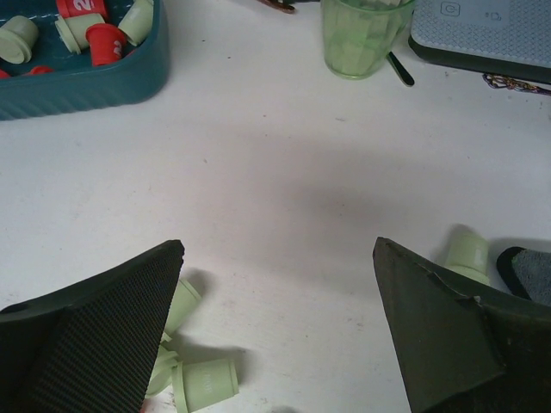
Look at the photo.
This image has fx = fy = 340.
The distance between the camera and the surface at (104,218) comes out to 11.7 in.
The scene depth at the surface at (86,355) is 3.1 in.
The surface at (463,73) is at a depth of 13.5 in.
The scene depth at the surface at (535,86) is 13.1 in.
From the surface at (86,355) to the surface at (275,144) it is 10.3 in.
